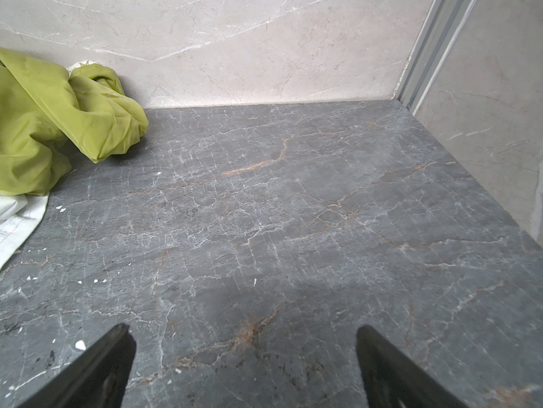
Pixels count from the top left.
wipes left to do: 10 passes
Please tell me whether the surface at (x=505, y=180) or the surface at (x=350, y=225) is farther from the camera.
the surface at (x=505, y=180)

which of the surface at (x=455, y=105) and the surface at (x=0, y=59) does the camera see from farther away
the surface at (x=455, y=105)

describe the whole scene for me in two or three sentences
a dark grey marble-look surface fills most of the view, with pale veined walls behind it and to the right. a bunched-up yellow-green cloth sits at the upper left with something white under it, and small white specks are scattered nearby. two dark gripper fingers poke in at the bottom.

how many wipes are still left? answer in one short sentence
there are 10 passes left.

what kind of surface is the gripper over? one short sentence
it's a dark grey, stone-look surface with pale and rusty veins.

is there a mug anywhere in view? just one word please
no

